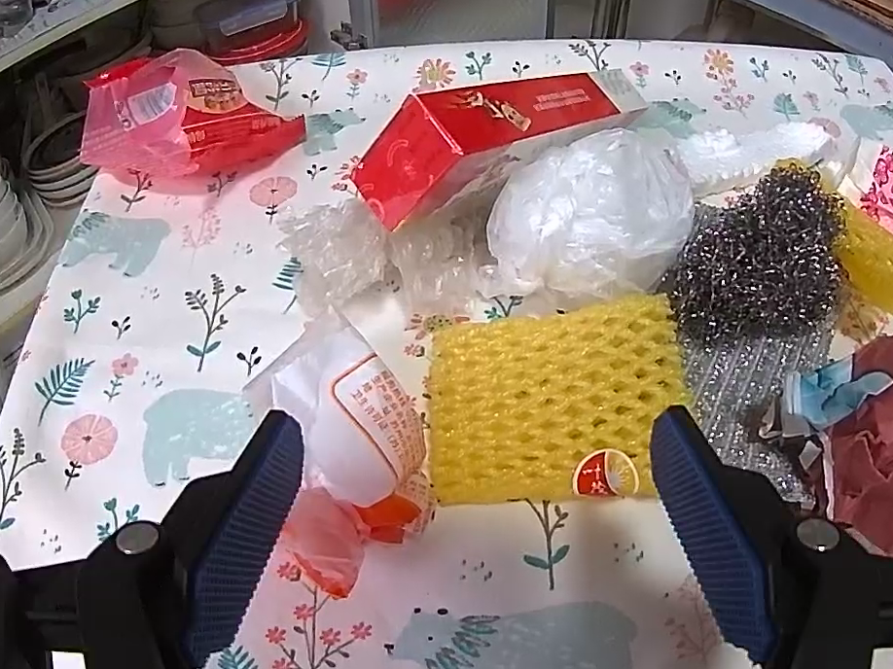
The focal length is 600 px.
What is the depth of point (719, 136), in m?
0.272
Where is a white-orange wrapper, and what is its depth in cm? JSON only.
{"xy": [359, 411], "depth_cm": 14.6}
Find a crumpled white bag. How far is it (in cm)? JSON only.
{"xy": [588, 207], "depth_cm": 18.7}
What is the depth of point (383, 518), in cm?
13.7
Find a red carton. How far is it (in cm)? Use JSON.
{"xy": [476, 144], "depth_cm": 16.3}
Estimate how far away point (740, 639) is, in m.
0.068
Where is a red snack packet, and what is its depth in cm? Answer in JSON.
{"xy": [174, 120], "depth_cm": 23.2}
